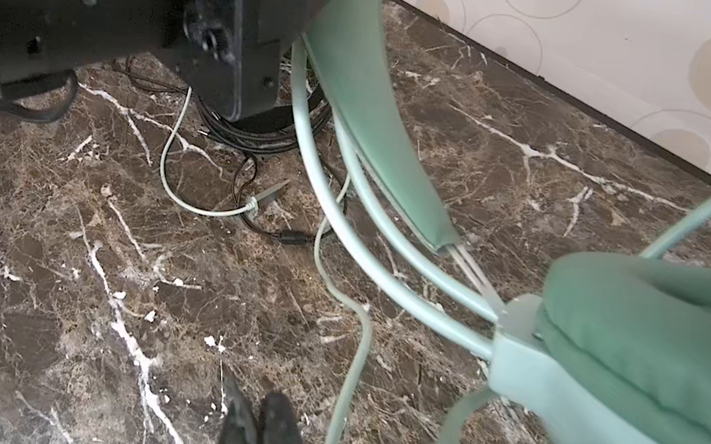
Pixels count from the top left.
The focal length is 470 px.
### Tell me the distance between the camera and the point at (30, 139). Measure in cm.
about 49.5 cm

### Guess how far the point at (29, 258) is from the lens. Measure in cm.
about 43.6 cm

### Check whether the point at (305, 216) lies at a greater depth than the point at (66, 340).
yep

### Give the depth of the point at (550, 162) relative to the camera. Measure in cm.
about 57.4 cm

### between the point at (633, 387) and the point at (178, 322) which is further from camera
the point at (178, 322)

